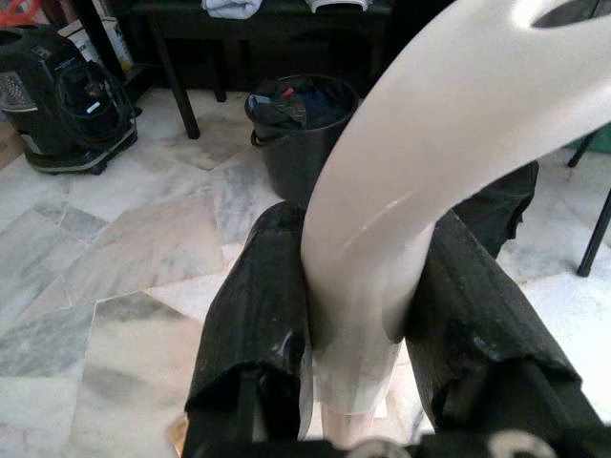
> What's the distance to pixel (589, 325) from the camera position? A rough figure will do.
approx. 0.82 m
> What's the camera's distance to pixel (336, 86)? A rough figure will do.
approx. 1.02 m
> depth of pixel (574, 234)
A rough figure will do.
approx. 0.98 m
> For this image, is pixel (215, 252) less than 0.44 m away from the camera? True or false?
false
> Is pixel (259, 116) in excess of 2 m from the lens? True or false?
false
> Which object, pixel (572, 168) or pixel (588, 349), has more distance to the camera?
pixel (572, 168)
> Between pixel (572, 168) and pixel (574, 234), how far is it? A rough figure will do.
approx. 0.28 m
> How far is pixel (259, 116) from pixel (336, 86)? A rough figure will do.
approx. 0.22 m
